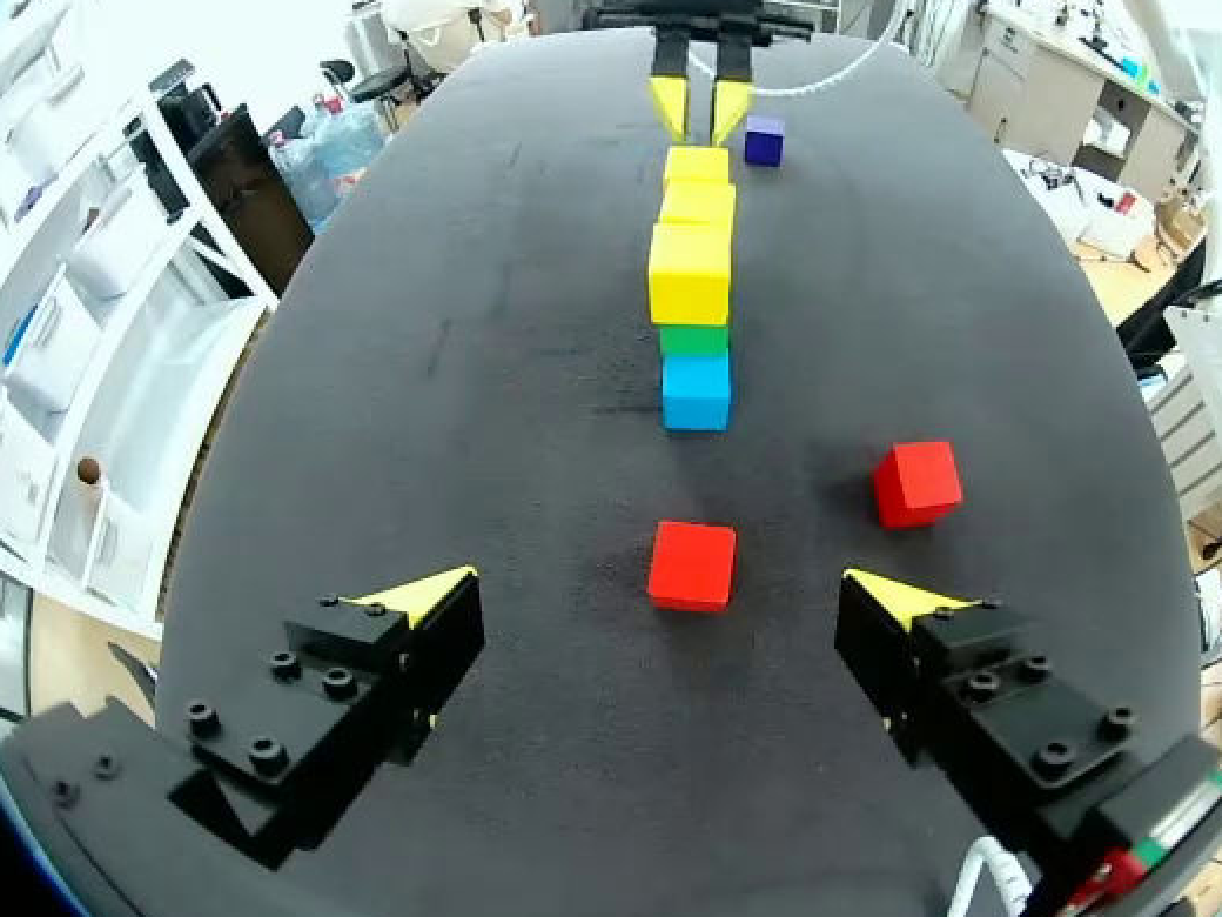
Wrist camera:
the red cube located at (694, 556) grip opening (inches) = 1.2
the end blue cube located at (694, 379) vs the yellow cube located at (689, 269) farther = end blue cube
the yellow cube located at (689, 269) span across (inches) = 1.2
